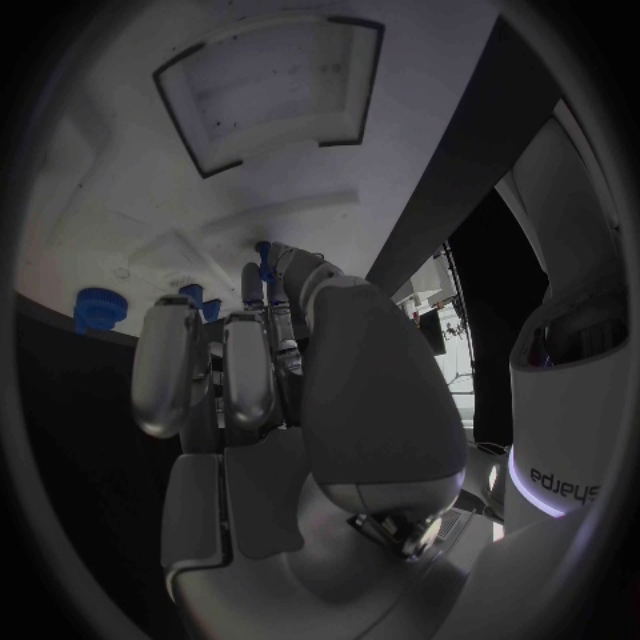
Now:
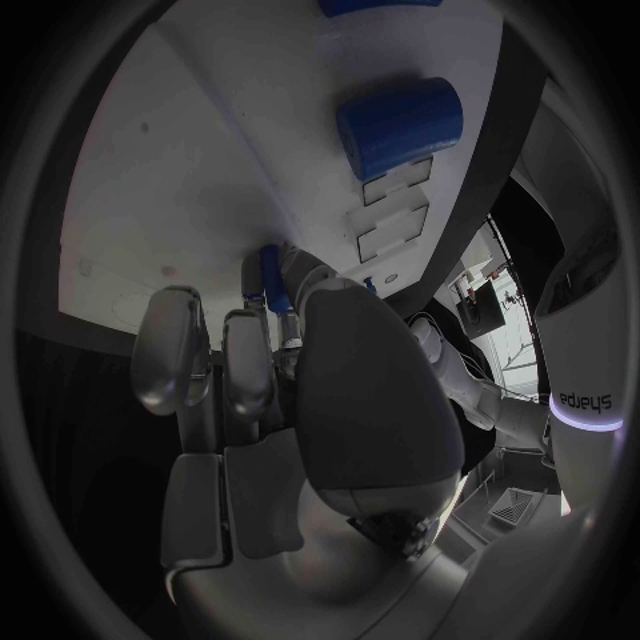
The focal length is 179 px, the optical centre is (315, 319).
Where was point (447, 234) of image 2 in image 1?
[413, 213]
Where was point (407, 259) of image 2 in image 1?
[340, 231]
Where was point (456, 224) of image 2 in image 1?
[430, 202]
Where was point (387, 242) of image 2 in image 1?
[268, 129]
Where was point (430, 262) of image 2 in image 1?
[379, 255]
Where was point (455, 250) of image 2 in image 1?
[417, 251]
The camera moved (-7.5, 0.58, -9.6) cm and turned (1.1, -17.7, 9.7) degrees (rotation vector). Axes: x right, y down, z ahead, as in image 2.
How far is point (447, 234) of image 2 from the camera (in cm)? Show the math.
In image 1: (413, 213)
Lens distortion: too large to triangulate
Estimated depth: about 20.3 cm
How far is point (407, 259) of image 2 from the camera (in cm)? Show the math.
In image 1: (340, 231)
Lens distortion: too large to triangulate
Estimated depth: about 22.4 cm
